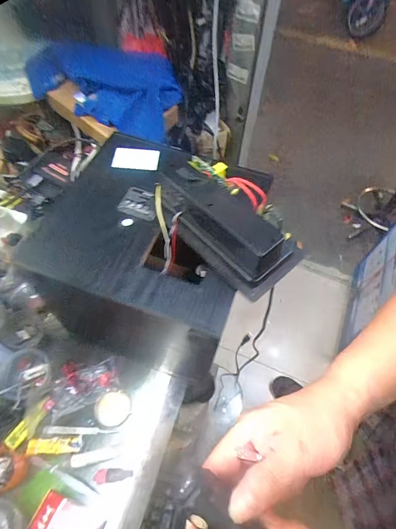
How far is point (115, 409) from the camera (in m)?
0.51
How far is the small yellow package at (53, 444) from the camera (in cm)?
48.5
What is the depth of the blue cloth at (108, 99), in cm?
75.8
